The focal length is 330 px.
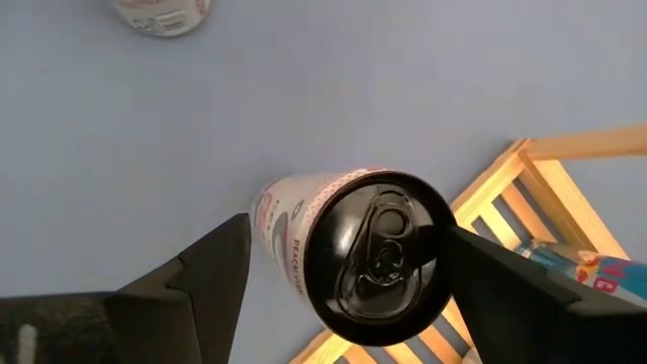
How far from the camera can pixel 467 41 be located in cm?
29.4

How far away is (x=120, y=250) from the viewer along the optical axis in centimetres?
24.3

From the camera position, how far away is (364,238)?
0.104 m

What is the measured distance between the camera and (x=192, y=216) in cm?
25.5

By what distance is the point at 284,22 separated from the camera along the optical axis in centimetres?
26.4

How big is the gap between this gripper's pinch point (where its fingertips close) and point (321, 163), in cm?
16.4

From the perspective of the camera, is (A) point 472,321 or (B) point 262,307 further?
(B) point 262,307

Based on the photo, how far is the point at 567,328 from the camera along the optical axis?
0.210 feet

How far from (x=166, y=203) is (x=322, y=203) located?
19.2cm

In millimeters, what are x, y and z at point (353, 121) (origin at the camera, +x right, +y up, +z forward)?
(20, 52, 272)

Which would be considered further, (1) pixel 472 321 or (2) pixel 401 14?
(2) pixel 401 14

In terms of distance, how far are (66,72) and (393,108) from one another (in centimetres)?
25.1

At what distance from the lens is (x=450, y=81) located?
0.945ft

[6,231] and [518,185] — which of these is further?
[518,185]

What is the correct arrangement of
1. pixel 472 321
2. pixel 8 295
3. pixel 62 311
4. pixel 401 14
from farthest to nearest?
pixel 401 14, pixel 8 295, pixel 472 321, pixel 62 311

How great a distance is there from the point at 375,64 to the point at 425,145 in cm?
8.0

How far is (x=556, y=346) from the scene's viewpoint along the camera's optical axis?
2.62 inches

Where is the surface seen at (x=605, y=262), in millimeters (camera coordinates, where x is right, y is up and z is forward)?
(189, -53, 222)

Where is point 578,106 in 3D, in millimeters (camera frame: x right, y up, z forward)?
(242, 76, 315)

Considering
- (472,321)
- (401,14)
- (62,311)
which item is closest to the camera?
(62,311)

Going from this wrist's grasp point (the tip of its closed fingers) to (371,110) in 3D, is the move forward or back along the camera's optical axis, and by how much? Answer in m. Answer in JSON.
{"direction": "forward", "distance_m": 0.165}

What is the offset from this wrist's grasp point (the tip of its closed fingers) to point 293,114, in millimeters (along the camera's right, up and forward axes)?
(-39, 75, 157)

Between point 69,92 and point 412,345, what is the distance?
13.39 inches

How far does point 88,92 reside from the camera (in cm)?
24.2

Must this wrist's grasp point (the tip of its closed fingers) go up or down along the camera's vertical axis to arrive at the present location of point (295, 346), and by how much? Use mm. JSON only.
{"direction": "down", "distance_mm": 113}

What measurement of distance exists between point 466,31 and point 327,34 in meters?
0.129

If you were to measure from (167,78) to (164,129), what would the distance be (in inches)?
1.55
